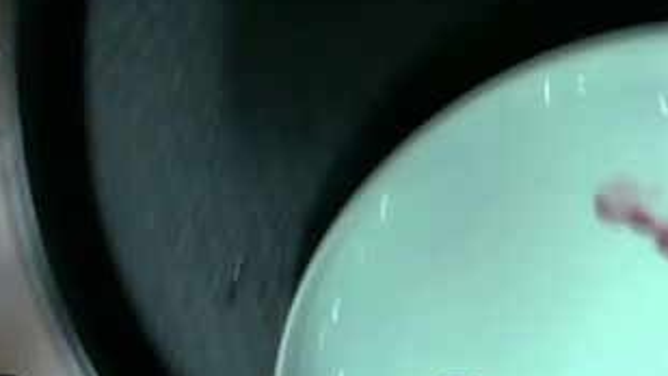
Query: Please tell me the depth of the point at (621, 262) as seen from the camera.
Options: 196 mm | 99 mm
Result: 196 mm
Query: What distance separates the point at (236, 290) from the camera?
Options: 667 mm | 186 mm | 98 mm | 352 mm
Result: 186 mm
Query: Identify whichever of the point at (617, 366) and the point at (530, 1) lies farther from the camera.
Options: the point at (617, 366) | the point at (530, 1)
Result: the point at (617, 366)
Query: How far back from the lens is the point at (617, 37)?
Options: 653 mm | 337 mm | 174 mm
Result: 174 mm
Query: please estimate depth for the point at (16, 210)
Options: 90 mm | 172 mm
Result: 172 mm
Query: How far back from the lens is the point at (612, 245)?
Options: 99 mm | 194 mm
Result: 194 mm
Query: Tell me the distance between the point at (617, 37) and the point at (16, 210).
Options: 153 mm | 307 mm
Result: 153 mm
